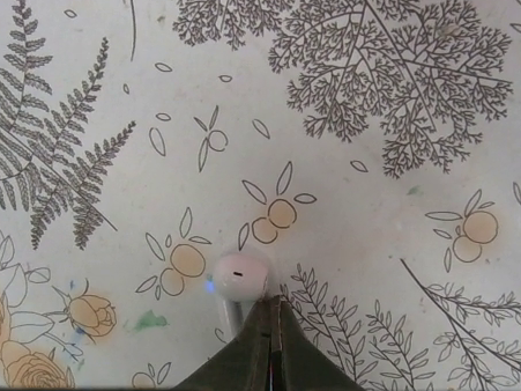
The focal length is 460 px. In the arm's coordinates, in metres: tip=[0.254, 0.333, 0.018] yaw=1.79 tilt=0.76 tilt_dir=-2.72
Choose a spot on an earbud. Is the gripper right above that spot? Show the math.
Earbud: at (242, 274)
Spot straight below the gripper: (274, 309)
Offset right in the image ~ -0.010 m
Offset up in the image ~ 0.012 m
Image right, in the arm's axes = (cos(yaw), sin(yaw)) = (cos(1.79), sin(1.79)) = (-0.217, 0.976)
Image up, in the arm's axes = (-sin(yaw), cos(yaw)) = (-0.976, -0.217)
Move = offset right * image right + offset up * image up = -0.010 * (-0.217, 0.976) + 0.012 * (-0.976, -0.217) = (-0.010, -0.012) m
Goal = tip + move = (0.254, 0.333) + (-0.010, -0.012) = (0.244, 0.321) m
Length of the move = sqrt((-0.010)**2 + (-0.012)**2) = 0.016 m
Lined up (within 0.02 m)? 0.016 < 0.02, so yes
